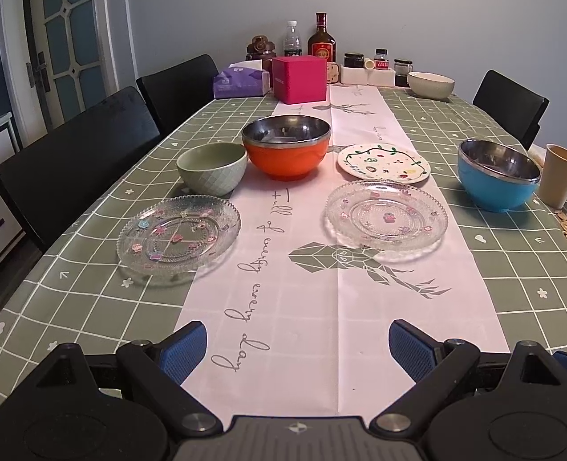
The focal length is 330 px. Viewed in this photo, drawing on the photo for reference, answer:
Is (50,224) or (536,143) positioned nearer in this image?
(50,224)

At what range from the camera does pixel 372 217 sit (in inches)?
15.61

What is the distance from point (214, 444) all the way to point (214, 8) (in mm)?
1331

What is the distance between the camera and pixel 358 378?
0.750 feet

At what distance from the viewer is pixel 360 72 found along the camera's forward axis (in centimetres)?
101.9

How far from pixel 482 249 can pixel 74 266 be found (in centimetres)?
49.0

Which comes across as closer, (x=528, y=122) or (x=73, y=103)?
(x=528, y=122)

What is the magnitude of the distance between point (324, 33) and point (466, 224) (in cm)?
91.7

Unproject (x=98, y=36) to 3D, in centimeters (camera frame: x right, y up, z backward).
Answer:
(-80.8, 84.9, -109.8)

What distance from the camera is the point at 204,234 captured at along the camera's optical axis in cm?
38.2

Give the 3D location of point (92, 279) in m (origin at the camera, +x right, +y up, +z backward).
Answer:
(-0.216, -0.053, -0.327)

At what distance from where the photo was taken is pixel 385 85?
1032 mm

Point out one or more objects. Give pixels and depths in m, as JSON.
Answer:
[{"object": "green checked tabletop", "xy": [73, 305], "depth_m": 0.296}]

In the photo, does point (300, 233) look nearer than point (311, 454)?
No

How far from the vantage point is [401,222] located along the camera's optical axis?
15.30 inches

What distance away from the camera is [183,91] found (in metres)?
0.847

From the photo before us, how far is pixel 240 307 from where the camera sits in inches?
11.58

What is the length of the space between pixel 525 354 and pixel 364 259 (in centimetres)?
26.2
